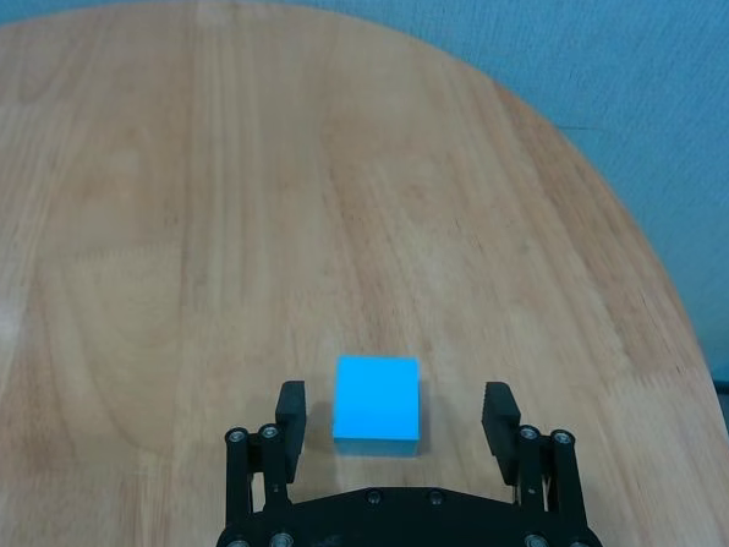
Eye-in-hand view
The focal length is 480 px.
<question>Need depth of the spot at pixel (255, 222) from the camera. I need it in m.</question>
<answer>0.256</answer>
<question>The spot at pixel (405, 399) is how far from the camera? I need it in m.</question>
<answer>0.173</answer>
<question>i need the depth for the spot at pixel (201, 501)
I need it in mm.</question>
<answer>185</answer>
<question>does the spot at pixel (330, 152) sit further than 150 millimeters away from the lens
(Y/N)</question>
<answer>Y</answer>
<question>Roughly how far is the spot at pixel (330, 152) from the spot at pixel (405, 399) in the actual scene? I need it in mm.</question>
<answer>162</answer>
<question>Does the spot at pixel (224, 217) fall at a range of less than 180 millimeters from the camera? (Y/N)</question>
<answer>N</answer>
